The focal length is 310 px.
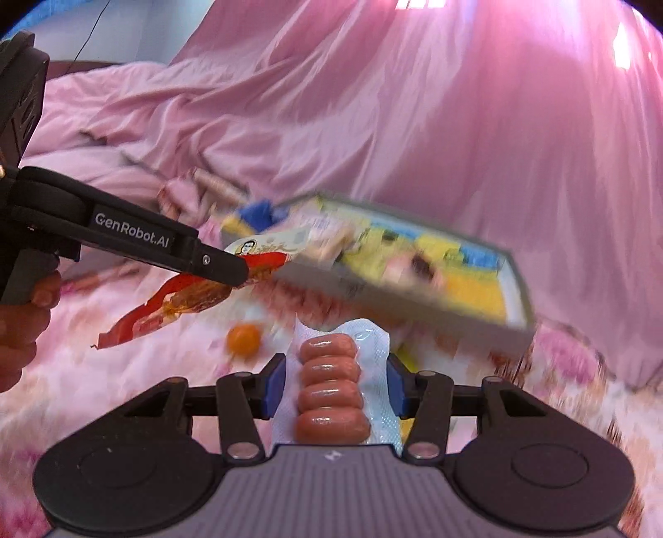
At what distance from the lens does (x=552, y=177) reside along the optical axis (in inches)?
17.74

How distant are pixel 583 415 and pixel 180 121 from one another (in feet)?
2.564

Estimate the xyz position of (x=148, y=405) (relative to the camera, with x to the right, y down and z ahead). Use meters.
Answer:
(-0.052, 0.033, 0.071)

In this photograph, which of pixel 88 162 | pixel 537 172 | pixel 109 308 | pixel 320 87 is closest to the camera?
pixel 109 308

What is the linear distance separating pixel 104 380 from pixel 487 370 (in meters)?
0.379

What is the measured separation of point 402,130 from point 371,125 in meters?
0.092

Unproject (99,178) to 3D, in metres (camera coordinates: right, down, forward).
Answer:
(-0.367, -0.171, 0.355)

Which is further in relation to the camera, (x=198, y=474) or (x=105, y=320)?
(x=105, y=320)

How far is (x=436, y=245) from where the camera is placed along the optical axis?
0.464m

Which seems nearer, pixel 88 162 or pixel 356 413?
pixel 356 413

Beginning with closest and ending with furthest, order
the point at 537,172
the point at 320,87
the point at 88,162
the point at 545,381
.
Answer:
the point at 545,381
the point at 88,162
the point at 537,172
the point at 320,87

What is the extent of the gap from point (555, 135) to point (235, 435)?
2.194 feet

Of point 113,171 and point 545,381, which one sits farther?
point 113,171

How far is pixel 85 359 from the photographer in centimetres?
22.3

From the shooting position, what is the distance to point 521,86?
420 millimetres

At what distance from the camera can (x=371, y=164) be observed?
1.761 ft

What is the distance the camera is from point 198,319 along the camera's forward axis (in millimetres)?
329

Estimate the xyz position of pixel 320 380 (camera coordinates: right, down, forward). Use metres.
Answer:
(-0.006, 0.040, 0.129)

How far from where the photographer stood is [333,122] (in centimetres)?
58.9

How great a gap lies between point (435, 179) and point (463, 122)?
119 millimetres

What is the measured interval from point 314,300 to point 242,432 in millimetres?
297

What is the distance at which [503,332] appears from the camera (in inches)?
9.63

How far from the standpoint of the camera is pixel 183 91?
0.563 metres
